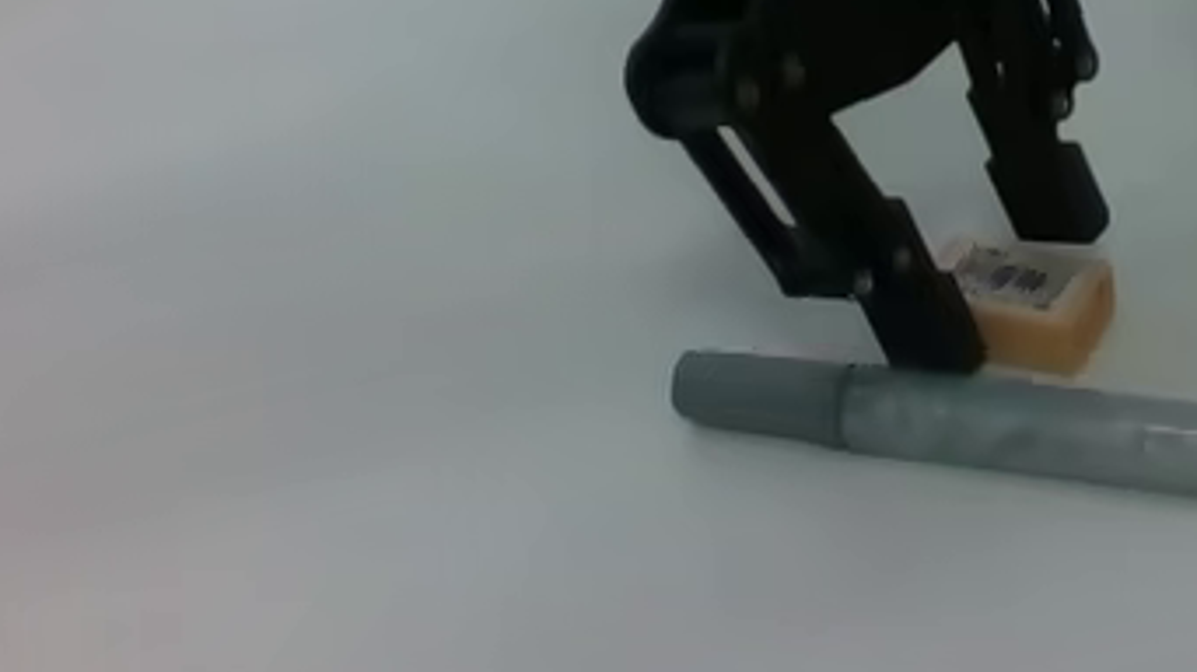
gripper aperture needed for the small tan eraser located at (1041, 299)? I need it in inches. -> 1 in
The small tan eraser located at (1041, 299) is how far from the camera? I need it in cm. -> 38 cm
